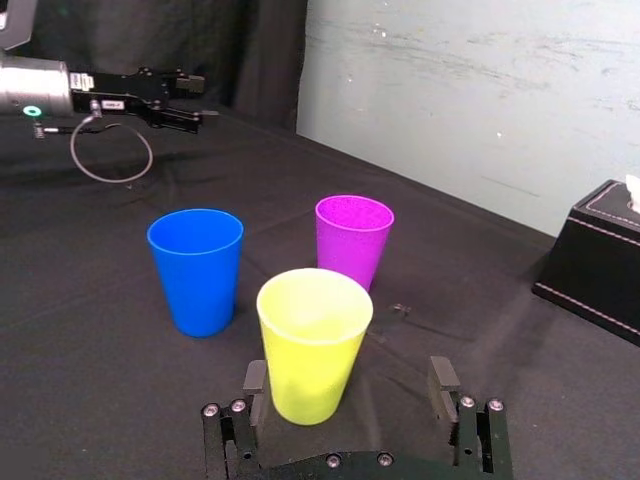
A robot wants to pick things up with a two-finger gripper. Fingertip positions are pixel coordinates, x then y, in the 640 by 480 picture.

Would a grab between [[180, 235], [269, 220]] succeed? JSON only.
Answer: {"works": false, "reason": "slips"}

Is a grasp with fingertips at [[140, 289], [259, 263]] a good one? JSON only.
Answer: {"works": true}

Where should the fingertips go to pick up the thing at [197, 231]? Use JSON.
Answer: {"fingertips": [[136, 271], [258, 260]]}

